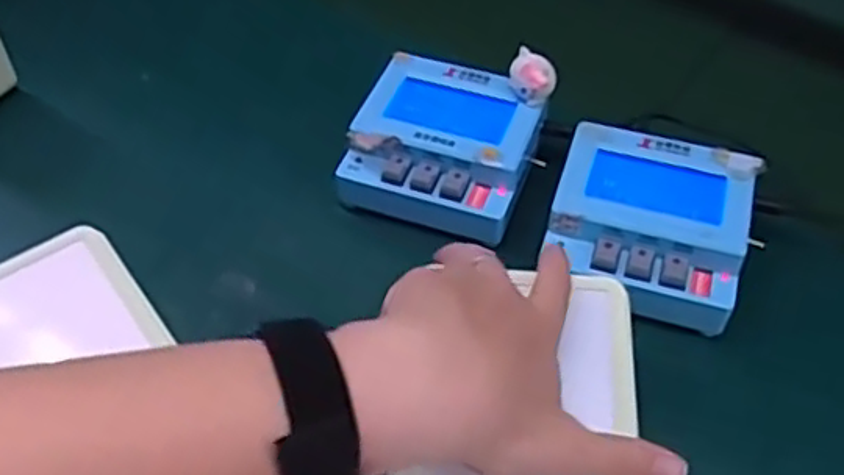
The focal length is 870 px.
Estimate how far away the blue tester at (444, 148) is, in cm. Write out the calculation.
Endpoints: (352, 118), (529, 167)
Physical span ≈ 10.9 cm
Span in pixels = sqrt((529 - 352)^2 + (167 - 118)^2) = 184 px
Distance from the camera = focal length * physical span / span in pixels = 870 * 10.9 / 184 = 51.5 cm
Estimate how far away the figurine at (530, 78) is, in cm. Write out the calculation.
Endpoints: (510, 64), (554, 90)
Physical span ≈ 3.0 cm
Span in pixels = sqrt((554 - 510)^2 + (90 - 64)^2) = 51 px
Distance from the camera = focal length * physical span / span in pixels = 870 * 3.0 / 51 = 51.2 cm
